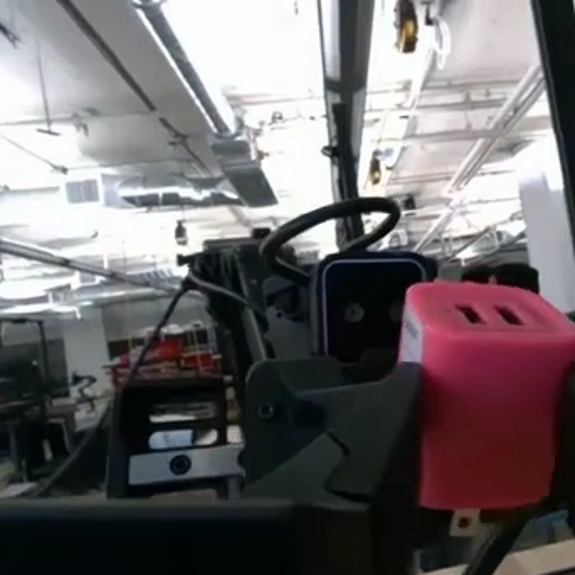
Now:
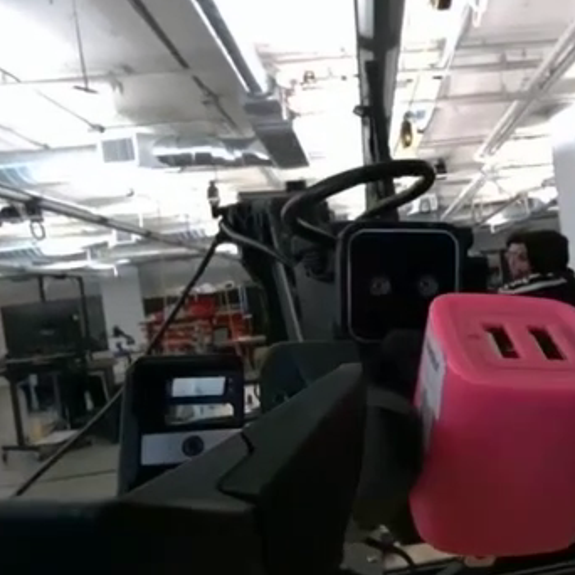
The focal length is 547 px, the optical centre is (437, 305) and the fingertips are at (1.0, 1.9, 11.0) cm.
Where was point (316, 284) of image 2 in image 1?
[289, 323]
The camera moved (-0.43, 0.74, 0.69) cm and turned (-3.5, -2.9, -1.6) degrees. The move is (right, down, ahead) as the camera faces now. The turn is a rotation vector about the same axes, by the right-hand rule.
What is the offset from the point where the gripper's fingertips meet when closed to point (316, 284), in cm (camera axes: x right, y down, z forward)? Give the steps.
Match in image 1: (289, 323)
Lens distortion: small
With the camera's turn undone = (289, 323) rotated by (3.5, 2.9, 1.6) degrees = (318, 286)
Shift in x = 318 - 316 = 2 px, too small to triangulate
Estimated depth: about 26.8 cm
Right of the camera = (x - centre x) * depth / focal length = (316 - 437) * 26.8 / 547 = -5.9 cm
Down from the camera = (y - centre y) * depth / focal length = (284 - 305) * 26.8 / 547 = -1.0 cm
From the fingertips = (right, down, depth) - fingertips = (-5.9, -1.0, 26.8) - (1.0, 1.9, 11.0) = (-6.9, -2.9, 15.8) cm
Between the fingers? no
